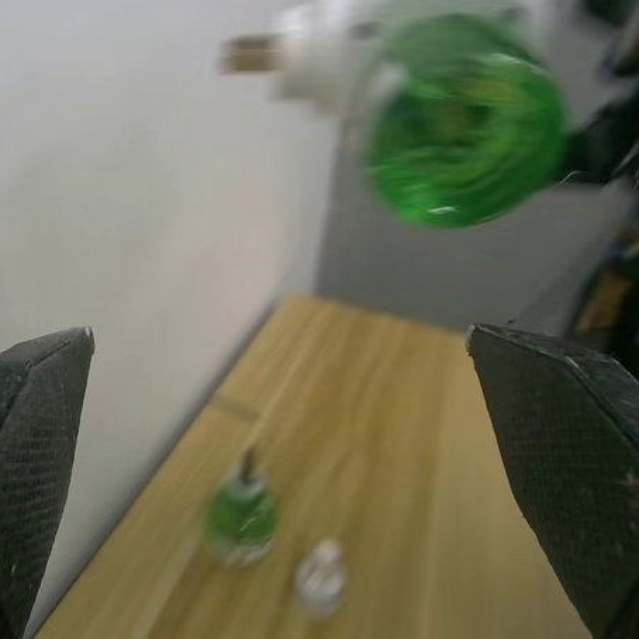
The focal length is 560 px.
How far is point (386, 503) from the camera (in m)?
0.38
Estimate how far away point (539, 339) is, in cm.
8.6
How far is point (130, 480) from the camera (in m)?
0.37
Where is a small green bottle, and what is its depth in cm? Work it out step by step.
Location: (242, 515)
Endpoints: (236, 564), (250, 450)
Size in the image = sqrt((250 - 236)**2 + (564 - 450)**2) = 115 px
Physical size ~ 7.0 cm
Distance from the camera = focal length * physical size / size in the image = 560 * 7.0 / 115 = 34.1 cm
